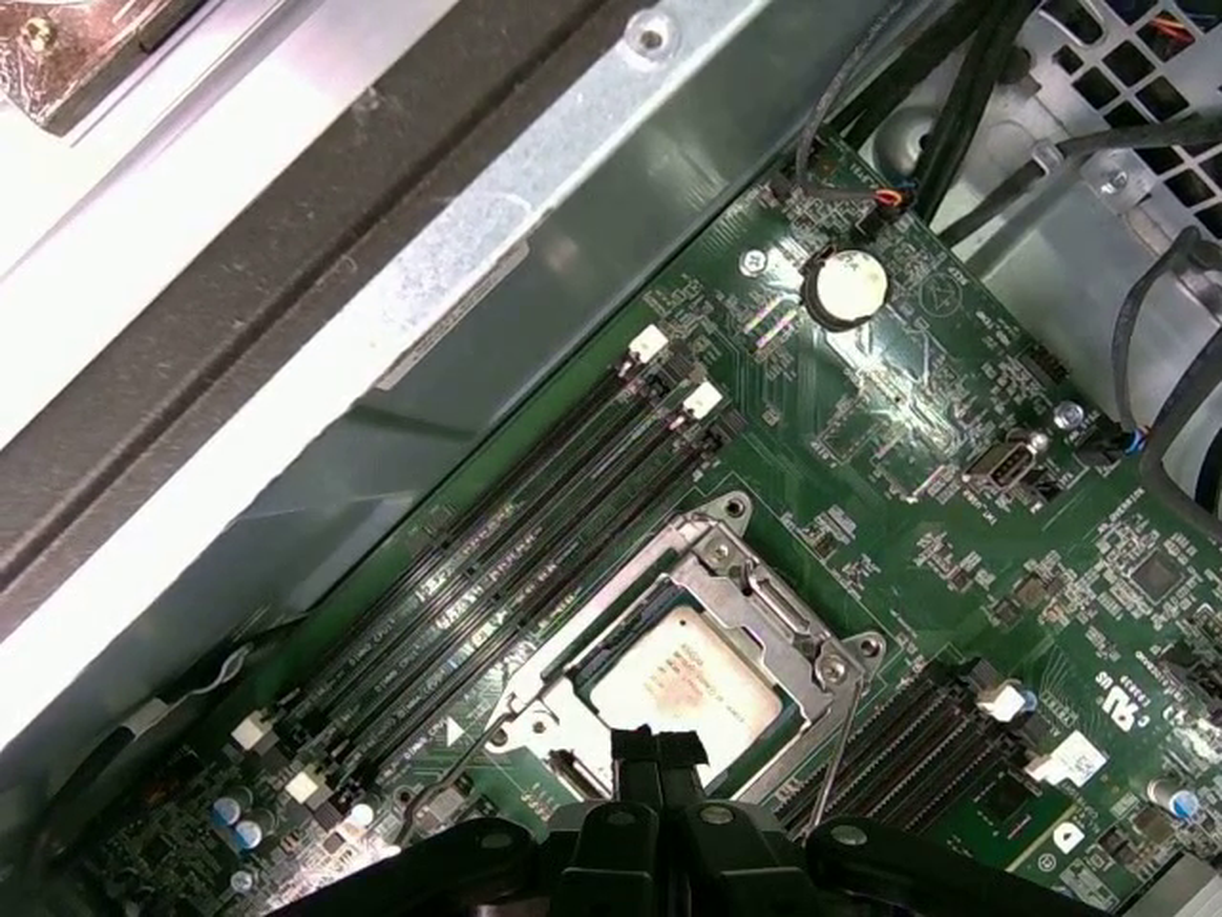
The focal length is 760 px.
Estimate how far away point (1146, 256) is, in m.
0.230
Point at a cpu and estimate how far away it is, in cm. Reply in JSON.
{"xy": [688, 677], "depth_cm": 20.8}
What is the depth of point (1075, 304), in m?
0.230
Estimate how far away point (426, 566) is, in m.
0.214
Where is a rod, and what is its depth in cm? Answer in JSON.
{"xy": [835, 757], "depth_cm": 21.5}
